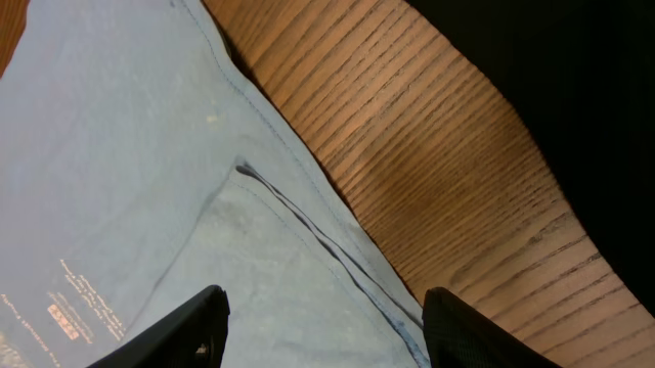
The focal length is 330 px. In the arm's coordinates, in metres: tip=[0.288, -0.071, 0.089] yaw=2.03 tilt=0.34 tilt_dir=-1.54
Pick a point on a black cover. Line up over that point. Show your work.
Black cover: at (563, 51)
Spot straight below the gripper: (379, 198)
Error right in the image ≈ 0.074 m
Error up in the image ≈ 0.075 m
Image right, in the arm's axes = (cos(yaw), sin(yaw)) = (cos(2.03), sin(2.03)) = (-0.443, 0.896)
Image up, in the arm's axes = (-sin(yaw), cos(yaw)) = (-0.896, -0.443)
Move = error right × image right + error up × image up = 0.074 × (-0.443, 0.896) + 0.075 × (-0.896, -0.443) = (-0.100, 0.033) m
Goal = tip + move = (0.288, -0.071) + (-0.100, 0.033) = (0.188, -0.038) m
Distance to move = √((-0.100)² + 0.033²) = 0.105 m
Lined up before moving (within 0.02 m)? 0.105 ≥ 0.02, so no
